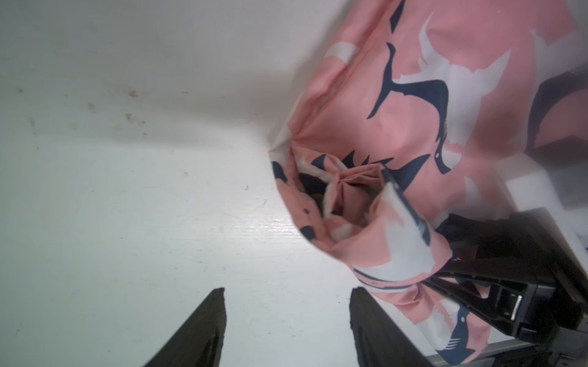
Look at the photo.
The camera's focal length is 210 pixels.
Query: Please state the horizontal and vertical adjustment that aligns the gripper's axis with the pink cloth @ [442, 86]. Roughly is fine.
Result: 5 inches right; 3 inches up.
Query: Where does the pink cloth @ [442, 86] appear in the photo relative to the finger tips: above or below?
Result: Above.
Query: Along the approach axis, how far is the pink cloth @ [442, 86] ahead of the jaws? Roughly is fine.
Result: 5 inches.
